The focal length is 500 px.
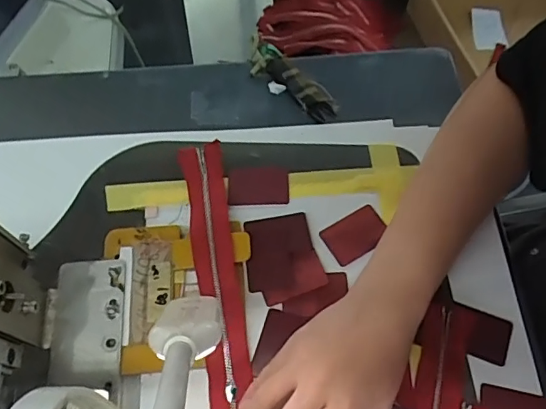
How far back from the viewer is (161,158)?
17.43 inches

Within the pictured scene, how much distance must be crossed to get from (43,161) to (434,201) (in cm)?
33.1

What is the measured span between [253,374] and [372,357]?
92 mm

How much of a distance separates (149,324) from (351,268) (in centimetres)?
16.2

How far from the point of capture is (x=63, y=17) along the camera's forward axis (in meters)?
0.688

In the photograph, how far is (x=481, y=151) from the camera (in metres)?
0.367

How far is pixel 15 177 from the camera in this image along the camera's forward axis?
0.433 metres

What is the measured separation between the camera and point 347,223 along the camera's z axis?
0.418 m

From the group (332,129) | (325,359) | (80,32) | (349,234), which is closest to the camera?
(325,359)

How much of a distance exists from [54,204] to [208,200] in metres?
0.132

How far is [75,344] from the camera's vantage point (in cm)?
36.8

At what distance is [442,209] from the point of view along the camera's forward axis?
1.195ft

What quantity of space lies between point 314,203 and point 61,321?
21.9cm

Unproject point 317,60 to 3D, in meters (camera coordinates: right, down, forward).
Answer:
(0.044, -0.143, 0.495)

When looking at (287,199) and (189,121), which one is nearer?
(287,199)

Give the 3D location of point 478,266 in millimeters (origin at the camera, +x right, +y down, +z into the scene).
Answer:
(160, 48, 392)

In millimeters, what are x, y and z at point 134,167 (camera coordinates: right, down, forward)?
(-121, -32, 439)

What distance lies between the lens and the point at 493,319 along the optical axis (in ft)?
1.262

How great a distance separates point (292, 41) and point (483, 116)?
534 mm

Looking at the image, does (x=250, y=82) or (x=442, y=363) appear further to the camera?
(x=250, y=82)

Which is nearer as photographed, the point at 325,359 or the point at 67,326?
the point at 325,359

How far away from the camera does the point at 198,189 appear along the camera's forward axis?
42.7cm

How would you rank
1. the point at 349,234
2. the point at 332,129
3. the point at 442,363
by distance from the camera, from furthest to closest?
1. the point at 332,129
2. the point at 349,234
3. the point at 442,363
